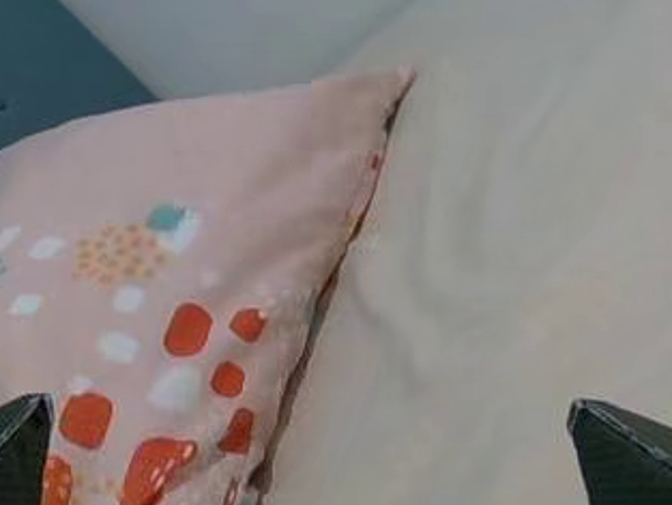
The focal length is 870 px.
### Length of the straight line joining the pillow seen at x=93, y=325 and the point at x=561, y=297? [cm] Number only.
26

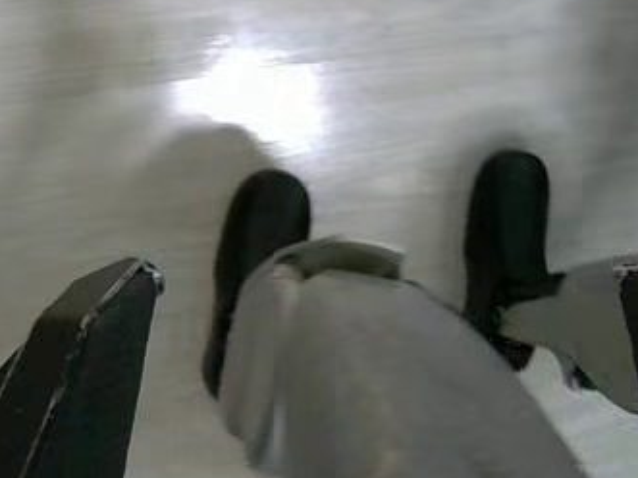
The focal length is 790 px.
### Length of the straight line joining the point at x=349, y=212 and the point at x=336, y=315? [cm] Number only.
42

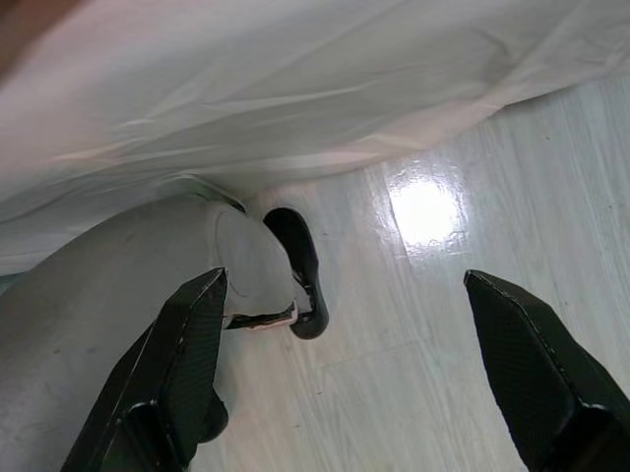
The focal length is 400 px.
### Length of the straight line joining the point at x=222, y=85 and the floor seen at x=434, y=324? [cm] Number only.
50

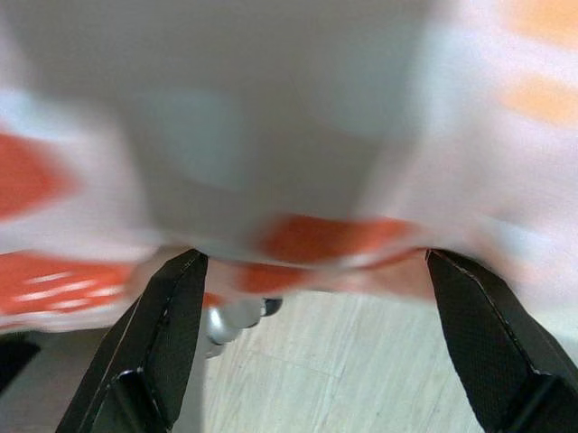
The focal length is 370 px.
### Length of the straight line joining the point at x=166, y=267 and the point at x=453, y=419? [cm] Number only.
69

